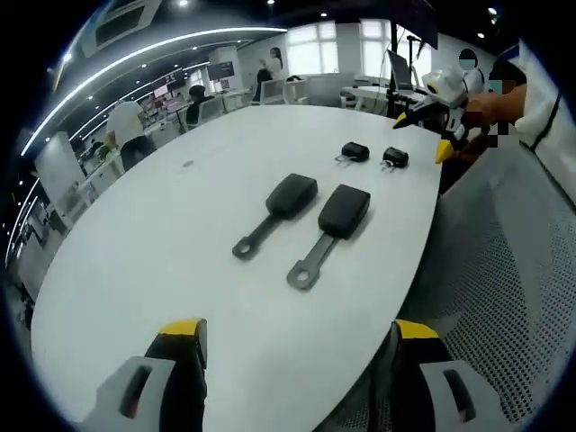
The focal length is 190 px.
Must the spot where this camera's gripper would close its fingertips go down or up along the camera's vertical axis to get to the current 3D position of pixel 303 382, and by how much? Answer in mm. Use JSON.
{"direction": "down", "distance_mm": 75}

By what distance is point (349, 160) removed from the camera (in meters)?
0.370

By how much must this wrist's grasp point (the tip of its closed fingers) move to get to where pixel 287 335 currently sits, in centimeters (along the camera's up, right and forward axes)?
(-4.1, -1.2, 4.7)

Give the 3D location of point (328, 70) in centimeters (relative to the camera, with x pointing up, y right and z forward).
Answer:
(338.3, 66.8, 298.4)

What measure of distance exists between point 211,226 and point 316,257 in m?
0.166

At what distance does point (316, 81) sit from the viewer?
7.391 feet

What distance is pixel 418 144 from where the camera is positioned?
43.8 centimetres

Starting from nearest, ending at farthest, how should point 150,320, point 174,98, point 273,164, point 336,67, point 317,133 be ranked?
1. point 150,320
2. point 273,164
3. point 317,133
4. point 174,98
5. point 336,67

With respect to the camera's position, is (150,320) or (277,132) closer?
(150,320)

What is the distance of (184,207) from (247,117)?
0.629m

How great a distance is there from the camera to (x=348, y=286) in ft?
0.631

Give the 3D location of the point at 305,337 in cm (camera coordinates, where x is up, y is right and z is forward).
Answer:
(-10.1, 0.8, 16.0)

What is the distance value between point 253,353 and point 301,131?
0.543 metres

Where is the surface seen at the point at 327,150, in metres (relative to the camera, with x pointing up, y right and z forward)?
(0.181, 0.070, 0.408)

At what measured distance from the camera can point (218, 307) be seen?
0.184m

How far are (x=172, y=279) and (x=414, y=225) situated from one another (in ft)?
1.126

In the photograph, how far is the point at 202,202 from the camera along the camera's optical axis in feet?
1.034

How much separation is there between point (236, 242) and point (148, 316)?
6.30 inches

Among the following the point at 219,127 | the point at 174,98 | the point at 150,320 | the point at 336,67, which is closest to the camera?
the point at 150,320

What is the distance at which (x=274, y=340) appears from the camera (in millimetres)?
159

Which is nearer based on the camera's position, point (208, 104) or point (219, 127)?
point (219, 127)

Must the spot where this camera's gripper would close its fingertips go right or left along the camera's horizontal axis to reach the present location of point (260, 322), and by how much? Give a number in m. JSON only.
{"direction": "left", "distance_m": 0.039}

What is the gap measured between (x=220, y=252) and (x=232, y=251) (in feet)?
0.070

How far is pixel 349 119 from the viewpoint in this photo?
59.4 centimetres

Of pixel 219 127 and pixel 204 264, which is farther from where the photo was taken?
pixel 219 127

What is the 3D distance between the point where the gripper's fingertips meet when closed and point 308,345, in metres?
0.062

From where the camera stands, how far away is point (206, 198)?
0.322 metres
